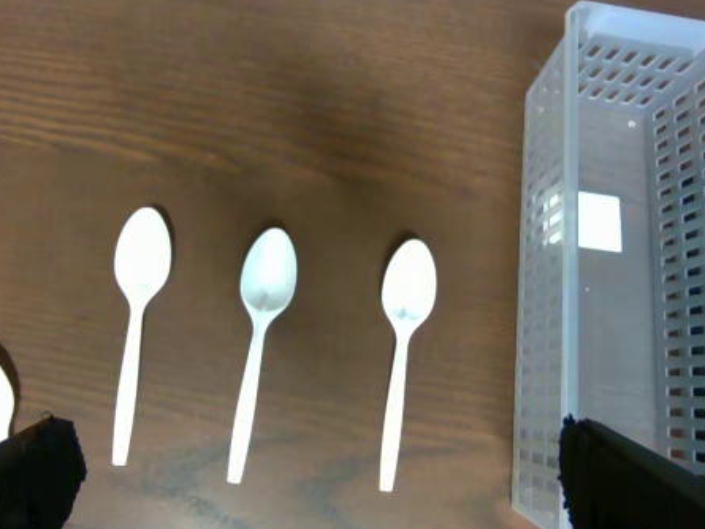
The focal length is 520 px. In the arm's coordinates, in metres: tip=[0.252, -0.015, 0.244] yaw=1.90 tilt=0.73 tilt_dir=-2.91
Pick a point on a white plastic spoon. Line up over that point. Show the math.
White plastic spoon: at (143, 258)
Where the gripper would land: (277, 418)
Gap right in the image ~ -0.093 m
Gap up in the image ~ 0.104 m
Image right, in the arm's axes = (cos(yaw), sin(yaw)) = (cos(1.90), sin(1.90)) = (-0.323, 0.946)
Image up, in the arm's axes = (-sin(yaw), cos(yaw)) = (-0.946, -0.323)
Move = gap right * image right + gap up * image up = -0.093 * (-0.323, 0.946) + 0.104 * (-0.946, -0.323) = (-0.068, -0.122) m
Goal = tip + move = (0.252, -0.015) + (-0.068, -0.122) = (0.184, -0.137) m
Distance to move = sqrt((-0.068)**2 + (-0.122)**2) = 0.140 m
Already lined up (within 0.02 m)? 0.140 >= 0.02, so no
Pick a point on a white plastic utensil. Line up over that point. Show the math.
White plastic utensil: at (270, 265)
Where the gripper would land: (277, 418)
Gap right in the image ~ -0.008 m
Gap up in the image ~ 0.101 m
Image right, in the arm's axes = (cos(yaw), sin(yaw)) = (cos(1.90), sin(1.90)) = (-0.323, 0.946)
Image up, in the arm's axes = (-sin(yaw), cos(yaw)) = (-0.946, -0.323)
Move = gap right * image right + gap up * image up = -0.008 * (-0.323, 0.946) + 0.101 * (-0.946, -0.323) = (-0.093, -0.040) m
Goal = tip + move = (0.252, -0.015) + (-0.093, -0.040) = (0.159, -0.055) m
Distance to move = sqrt((-0.093)**2 + (-0.040)**2) = 0.101 m
Already lined up (within 0.02 m)? 0.101 >= 0.02, so no
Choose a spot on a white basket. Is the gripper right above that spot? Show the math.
White basket: at (653, 327)
Where the gripper would land: (277, 418)
Gap right in the image ~ 0.272 m
Gap up in the image ~ 0.066 m
Image right, in the arm's axes = (cos(yaw), sin(yaw)) = (cos(1.90), sin(1.90)) = (-0.323, 0.946)
Image up, in the arm's axes = (-sin(yaw), cos(yaw)) = (-0.946, -0.323)
Move = gap right * image right + gap up * image up = 0.272 * (-0.323, 0.946) + 0.066 * (-0.946, -0.323) = (-0.150, 0.236) m
Goal = tip + move = (0.252, -0.015) + (-0.150, 0.236) = (0.102, 0.221) m
Distance to move = sqrt((-0.150)**2 + 0.236**2) = 0.280 m
Lined up (within 0.02 m)? 0.280 >= 0.02, so no
